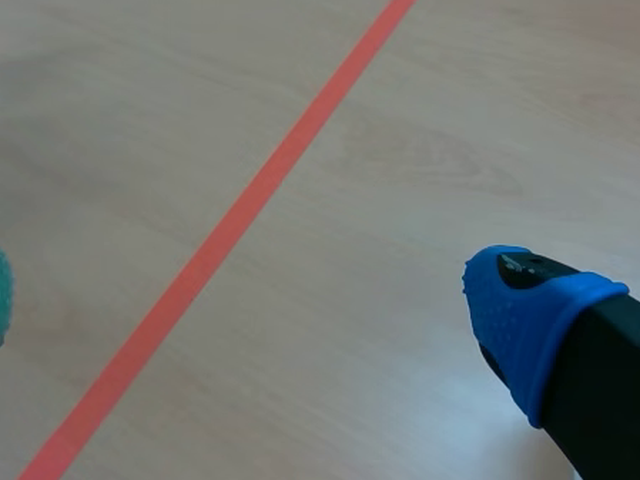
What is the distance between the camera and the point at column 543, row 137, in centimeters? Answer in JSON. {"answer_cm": 42.3}
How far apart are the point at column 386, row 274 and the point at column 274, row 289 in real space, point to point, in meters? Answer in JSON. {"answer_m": 0.073}
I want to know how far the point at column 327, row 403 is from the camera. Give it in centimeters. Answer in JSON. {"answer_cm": 31.6}
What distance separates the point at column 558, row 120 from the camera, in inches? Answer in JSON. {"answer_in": 17.0}
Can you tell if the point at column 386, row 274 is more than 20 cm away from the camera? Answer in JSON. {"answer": true}
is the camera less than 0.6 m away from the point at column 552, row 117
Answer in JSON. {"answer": true}
